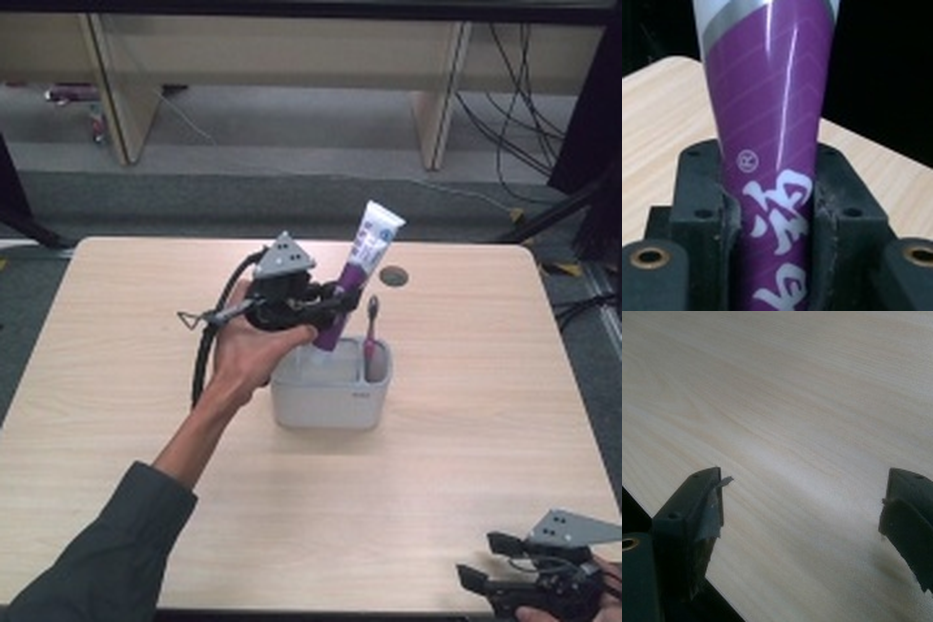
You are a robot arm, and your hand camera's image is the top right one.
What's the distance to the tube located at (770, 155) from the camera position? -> From the lens, the tube located at (770, 155) is about 8.6 cm away.
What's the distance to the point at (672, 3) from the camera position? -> From the lens, the point at (672, 3) is about 125.3 cm away.
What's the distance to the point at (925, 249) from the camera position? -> From the lens, the point at (925, 249) is about 7.5 cm away.
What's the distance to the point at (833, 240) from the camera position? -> From the lens, the point at (833, 240) is about 7.8 cm away.
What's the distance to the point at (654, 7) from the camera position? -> From the lens, the point at (654, 7) is about 128.6 cm away.
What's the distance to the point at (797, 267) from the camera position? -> From the lens, the point at (797, 267) is about 8.8 cm away.
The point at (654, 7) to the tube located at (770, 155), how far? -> The point at (654, 7) and the tube located at (770, 155) sit about 131.0 cm from each other.
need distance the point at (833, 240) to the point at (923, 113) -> Measured in 3D, the distance from the point at (833, 240) to the point at (923, 113) is 89.1 cm.
